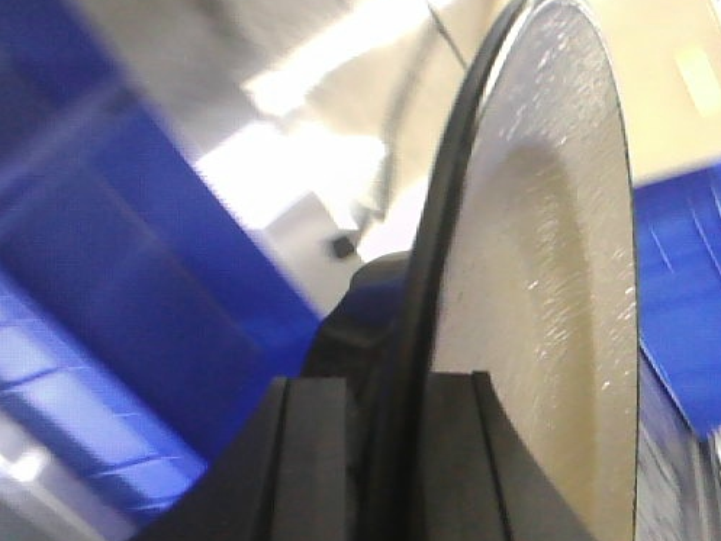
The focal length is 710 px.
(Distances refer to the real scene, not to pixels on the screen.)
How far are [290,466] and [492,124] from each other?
9.2cm

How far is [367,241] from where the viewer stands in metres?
0.513

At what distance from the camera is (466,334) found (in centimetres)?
16.8

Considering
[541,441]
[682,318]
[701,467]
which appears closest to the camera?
[541,441]

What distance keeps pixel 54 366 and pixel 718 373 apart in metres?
0.819

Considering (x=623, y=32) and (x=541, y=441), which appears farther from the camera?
(x=623, y=32)

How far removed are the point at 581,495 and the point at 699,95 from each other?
59.6cm

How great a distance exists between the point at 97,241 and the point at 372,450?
0.859 meters

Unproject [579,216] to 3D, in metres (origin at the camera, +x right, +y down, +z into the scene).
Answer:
(0.066, -0.016, 0.213)

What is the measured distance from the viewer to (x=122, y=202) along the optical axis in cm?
89.7

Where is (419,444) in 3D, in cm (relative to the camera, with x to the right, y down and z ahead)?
(0.8, 2.2, 9.1)

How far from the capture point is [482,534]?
0.075m

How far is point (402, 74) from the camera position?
637 millimetres

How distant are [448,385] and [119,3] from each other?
331 millimetres

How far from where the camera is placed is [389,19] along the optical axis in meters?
0.642

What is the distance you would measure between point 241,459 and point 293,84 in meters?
0.437

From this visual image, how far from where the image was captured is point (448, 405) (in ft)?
0.320

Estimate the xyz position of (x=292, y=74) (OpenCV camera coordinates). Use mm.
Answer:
(-48, -138, 497)

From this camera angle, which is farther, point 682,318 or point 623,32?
point 682,318

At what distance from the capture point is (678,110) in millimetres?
714

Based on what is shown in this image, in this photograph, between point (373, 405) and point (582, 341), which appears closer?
point (373, 405)

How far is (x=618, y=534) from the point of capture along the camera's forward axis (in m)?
0.223

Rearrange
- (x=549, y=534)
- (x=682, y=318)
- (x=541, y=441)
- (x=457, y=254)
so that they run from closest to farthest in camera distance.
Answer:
1. (x=549, y=534)
2. (x=457, y=254)
3. (x=541, y=441)
4. (x=682, y=318)
